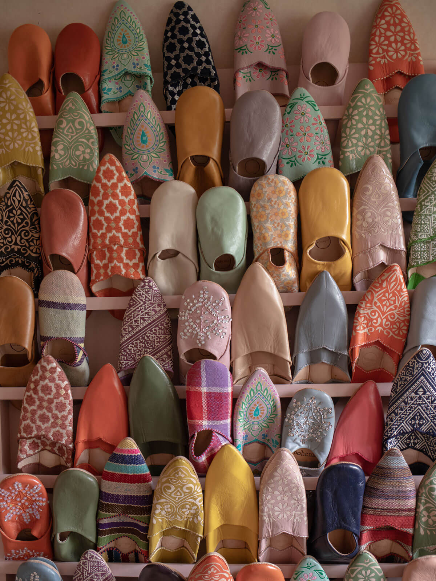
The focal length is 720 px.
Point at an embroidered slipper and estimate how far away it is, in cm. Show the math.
Location: (375, 223)
Endpoints: (365, 290), (376, 155)
Size in the image = sqrt((376 - 365)^2 + (290 - 155)^2) = 135 px
Physical size ≈ 24.6 cm
Depth = focal length * physical size / size in the image = 720 * 24.6 / 135 = 131.2 cm
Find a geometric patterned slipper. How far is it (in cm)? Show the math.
Location: (125, 506)
Endpoints: (121, 562), (127, 437)
Size in the image = sqrt((127 - 121)^2 + (562 - 437)^2) = 125 px
Physical size ≈ 21.5 cm
Depth = focal length * physical size / size in the image = 720 * 21.5 / 125 = 123.8 cm
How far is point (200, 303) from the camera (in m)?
1.28
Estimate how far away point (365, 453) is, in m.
1.27
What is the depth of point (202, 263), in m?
1.33
